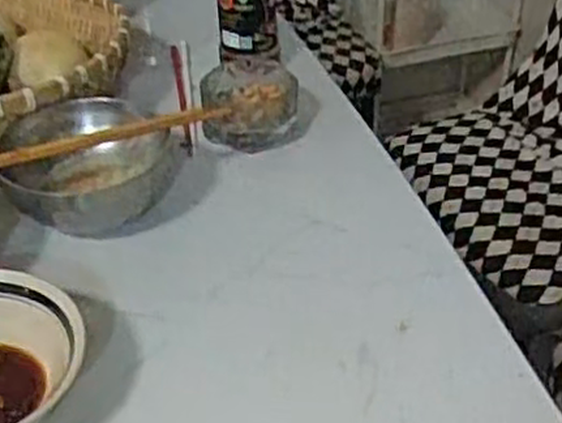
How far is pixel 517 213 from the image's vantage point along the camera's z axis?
4.051 ft

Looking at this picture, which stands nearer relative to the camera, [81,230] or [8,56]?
[81,230]

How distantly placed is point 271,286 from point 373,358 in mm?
113

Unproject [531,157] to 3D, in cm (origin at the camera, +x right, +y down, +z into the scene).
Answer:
(39.8, -8.3, 136.8)

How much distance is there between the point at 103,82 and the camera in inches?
33.75

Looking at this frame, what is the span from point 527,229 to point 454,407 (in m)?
0.654

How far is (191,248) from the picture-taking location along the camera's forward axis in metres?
0.733

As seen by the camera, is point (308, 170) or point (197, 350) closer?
point (197, 350)

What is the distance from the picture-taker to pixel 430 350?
25.12 inches

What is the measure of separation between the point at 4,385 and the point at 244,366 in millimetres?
172

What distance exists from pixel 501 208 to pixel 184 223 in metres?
0.626

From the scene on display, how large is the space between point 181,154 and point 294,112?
12.0 cm

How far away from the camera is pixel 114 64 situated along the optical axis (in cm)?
85.3

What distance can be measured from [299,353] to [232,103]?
321 millimetres

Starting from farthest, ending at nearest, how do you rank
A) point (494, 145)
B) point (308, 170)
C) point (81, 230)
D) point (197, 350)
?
1. point (494, 145)
2. point (308, 170)
3. point (81, 230)
4. point (197, 350)

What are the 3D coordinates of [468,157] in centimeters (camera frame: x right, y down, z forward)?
(29.7, -8.3, 135.8)

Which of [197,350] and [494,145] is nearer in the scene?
[197,350]

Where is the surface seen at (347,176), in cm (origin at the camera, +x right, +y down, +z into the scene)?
(6.5, -3.2, 83.1)

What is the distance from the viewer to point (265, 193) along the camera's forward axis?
0.805 meters

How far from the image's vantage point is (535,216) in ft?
4.047

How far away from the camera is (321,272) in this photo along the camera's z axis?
711mm

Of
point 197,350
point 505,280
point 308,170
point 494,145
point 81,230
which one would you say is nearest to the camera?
point 197,350

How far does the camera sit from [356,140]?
889 mm
